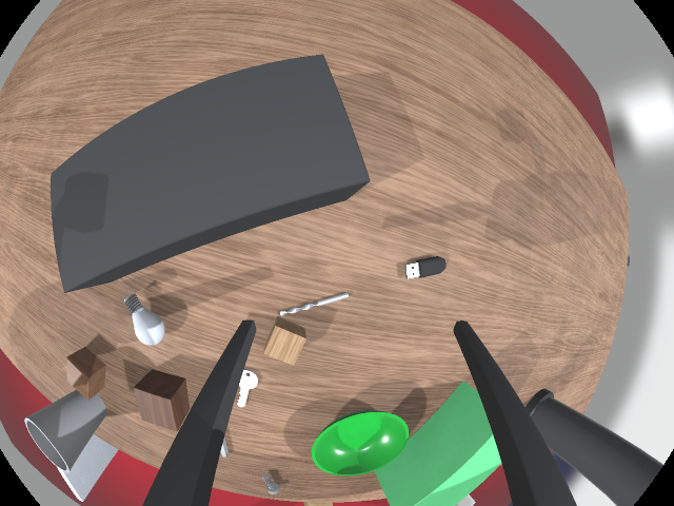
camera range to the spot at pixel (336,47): 18.3 cm.
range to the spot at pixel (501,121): 22.3 cm.
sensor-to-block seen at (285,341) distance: 16.1 cm.
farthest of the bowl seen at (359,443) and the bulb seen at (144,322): The bowl.
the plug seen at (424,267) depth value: 19.4 cm.
